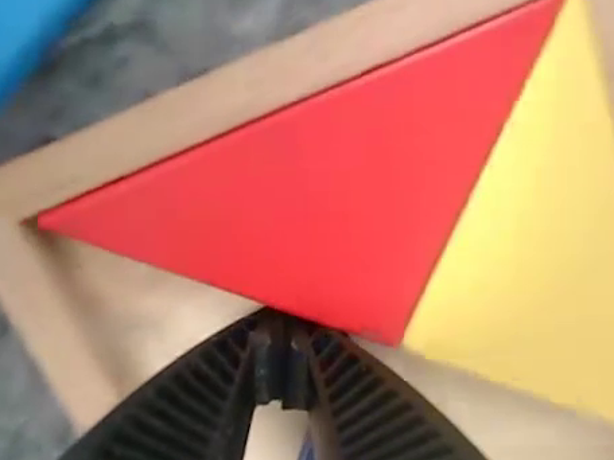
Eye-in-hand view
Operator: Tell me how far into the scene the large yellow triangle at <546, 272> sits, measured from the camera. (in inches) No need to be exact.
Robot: ~4 in
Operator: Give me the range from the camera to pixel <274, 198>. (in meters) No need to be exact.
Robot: ~0.10 m
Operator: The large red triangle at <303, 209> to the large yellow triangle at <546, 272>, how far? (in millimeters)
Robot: ~47 mm
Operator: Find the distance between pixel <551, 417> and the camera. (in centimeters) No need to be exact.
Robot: ~13 cm
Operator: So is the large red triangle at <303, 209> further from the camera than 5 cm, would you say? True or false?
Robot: true
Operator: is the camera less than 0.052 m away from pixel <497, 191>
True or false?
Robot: false
